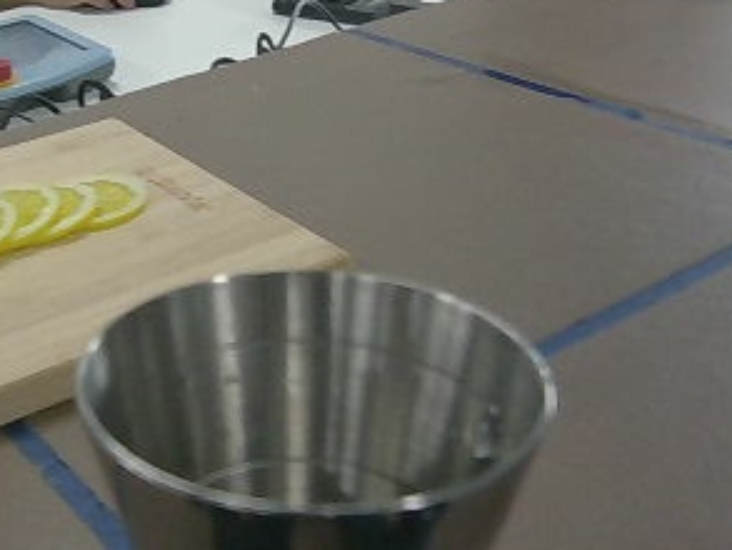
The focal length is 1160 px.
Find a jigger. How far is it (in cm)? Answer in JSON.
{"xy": [318, 441], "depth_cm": 14.8}
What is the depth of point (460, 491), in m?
0.11
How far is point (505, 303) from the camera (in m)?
0.48
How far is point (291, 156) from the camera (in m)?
0.65
